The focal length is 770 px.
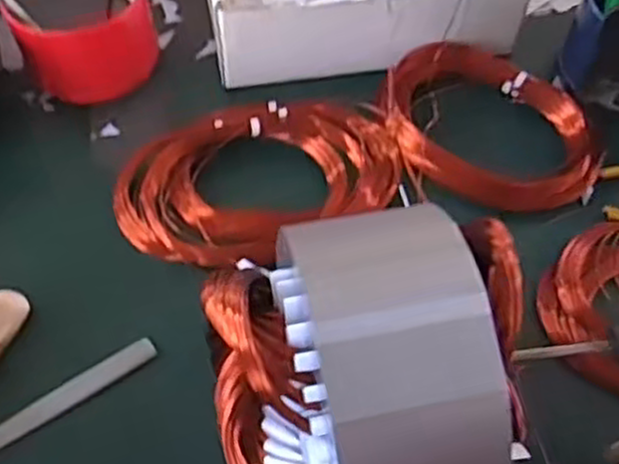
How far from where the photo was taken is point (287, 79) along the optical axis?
0.63 m

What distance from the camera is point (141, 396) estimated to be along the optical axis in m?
0.50

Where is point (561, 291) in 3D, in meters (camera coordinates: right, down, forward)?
(0.174, 0.042, 0.525)

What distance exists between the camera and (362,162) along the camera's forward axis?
0.57m

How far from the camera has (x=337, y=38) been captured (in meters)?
0.63

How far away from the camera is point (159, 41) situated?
66.4 cm

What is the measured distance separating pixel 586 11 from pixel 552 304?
0.23m

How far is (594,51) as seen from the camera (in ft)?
1.92

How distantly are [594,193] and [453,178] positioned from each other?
0.352 ft

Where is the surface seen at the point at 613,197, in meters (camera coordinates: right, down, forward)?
(0.236, -0.025, 0.600)

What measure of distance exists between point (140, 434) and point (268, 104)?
0.894ft

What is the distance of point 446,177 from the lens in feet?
1.95

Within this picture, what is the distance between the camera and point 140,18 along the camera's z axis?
61.3 centimetres

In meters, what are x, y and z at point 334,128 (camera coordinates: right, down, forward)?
(0.019, -0.072, 0.568)

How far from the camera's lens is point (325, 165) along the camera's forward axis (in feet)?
1.87
